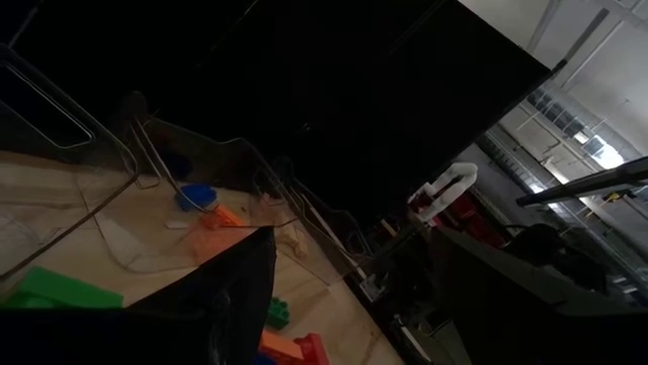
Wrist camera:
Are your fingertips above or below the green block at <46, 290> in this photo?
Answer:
above
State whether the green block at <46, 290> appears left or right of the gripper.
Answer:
left
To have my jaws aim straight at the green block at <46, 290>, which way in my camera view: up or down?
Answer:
down
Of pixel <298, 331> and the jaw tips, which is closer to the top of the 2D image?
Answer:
the jaw tips
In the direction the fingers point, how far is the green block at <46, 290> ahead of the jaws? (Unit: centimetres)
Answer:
9.2
